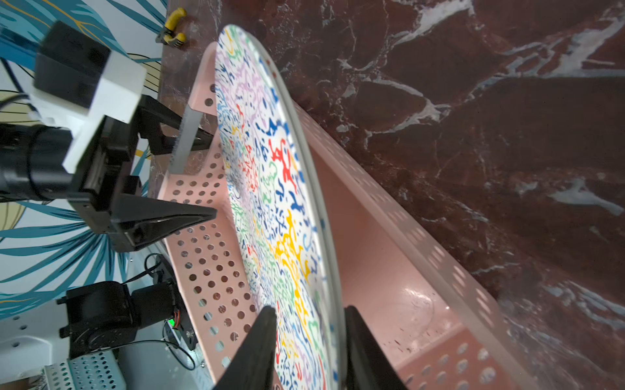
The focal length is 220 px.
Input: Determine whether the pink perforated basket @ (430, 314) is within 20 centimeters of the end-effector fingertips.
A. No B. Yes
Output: B
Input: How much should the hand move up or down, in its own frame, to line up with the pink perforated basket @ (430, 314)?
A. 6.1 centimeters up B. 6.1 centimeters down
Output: B
